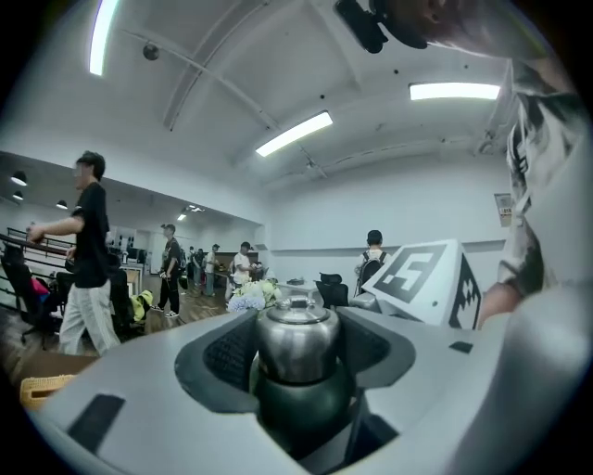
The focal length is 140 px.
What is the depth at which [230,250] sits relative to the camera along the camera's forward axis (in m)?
4.426

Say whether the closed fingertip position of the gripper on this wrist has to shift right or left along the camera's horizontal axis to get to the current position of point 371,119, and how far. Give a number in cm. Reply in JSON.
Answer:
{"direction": "right", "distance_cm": 114.0}

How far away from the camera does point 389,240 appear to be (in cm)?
206.8

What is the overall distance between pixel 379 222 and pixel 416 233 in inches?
25.25

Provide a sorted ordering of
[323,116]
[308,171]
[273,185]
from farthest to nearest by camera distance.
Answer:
1. [273,185]
2. [308,171]
3. [323,116]

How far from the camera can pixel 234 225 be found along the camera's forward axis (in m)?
4.419

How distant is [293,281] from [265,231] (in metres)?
1.456

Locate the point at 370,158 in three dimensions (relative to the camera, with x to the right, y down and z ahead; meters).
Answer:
(1.393, -1.520, 2.208)

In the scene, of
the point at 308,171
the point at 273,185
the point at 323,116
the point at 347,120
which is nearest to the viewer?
the point at 323,116

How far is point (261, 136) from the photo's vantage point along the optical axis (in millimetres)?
2132

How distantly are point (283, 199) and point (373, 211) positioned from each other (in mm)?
2112

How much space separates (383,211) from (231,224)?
14.534ft

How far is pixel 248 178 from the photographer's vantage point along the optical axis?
3.139 metres

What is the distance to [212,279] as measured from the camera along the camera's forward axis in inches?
147.89

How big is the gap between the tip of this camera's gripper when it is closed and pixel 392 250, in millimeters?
2499

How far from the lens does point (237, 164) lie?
2.691 meters

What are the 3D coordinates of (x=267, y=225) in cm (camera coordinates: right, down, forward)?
(-71.2, -35.0, 350.0)

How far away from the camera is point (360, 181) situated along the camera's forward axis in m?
2.438

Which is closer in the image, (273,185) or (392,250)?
(392,250)

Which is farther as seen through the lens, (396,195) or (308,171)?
(308,171)

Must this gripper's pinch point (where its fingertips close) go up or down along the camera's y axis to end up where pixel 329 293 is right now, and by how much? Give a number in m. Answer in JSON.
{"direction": "down", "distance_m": 0.705}

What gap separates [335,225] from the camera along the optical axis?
8.645 feet

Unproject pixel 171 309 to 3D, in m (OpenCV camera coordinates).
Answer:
(-2.289, 1.296, 1.930)

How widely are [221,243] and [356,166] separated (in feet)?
15.815

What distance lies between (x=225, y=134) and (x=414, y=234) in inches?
144.24

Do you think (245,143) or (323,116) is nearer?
(323,116)

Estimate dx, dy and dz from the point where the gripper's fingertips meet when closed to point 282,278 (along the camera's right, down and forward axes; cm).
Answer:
(-32.2, 88.2, 314.8)
